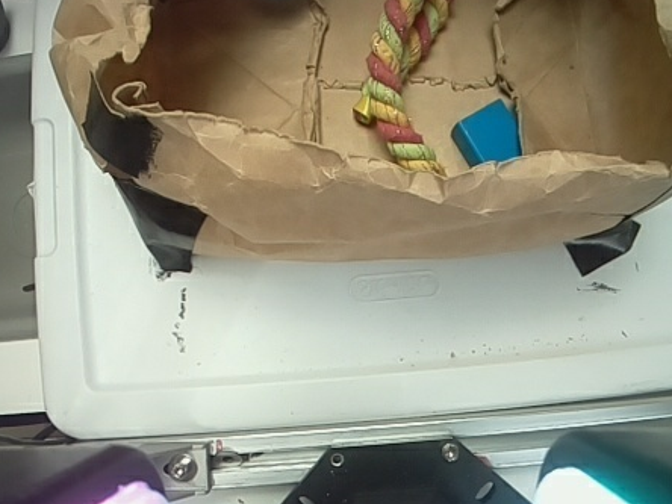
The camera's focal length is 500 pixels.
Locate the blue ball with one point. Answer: No blue ball in view.
Locate a white lid and estimate the distance from the camera (millimetres). Answer: [404, 341], 267 mm
